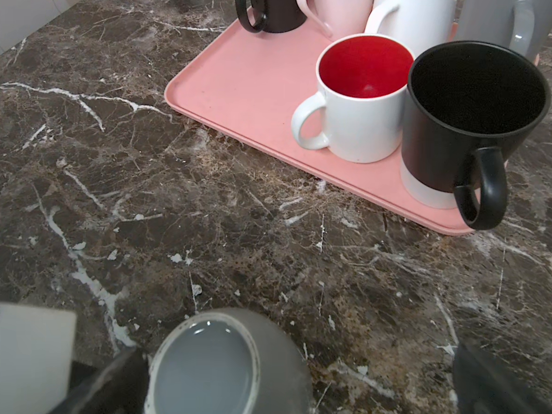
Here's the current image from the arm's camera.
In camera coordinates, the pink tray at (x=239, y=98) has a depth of 15.1in.
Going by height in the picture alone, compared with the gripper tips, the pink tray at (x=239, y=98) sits higher.
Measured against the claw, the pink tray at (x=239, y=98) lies left.
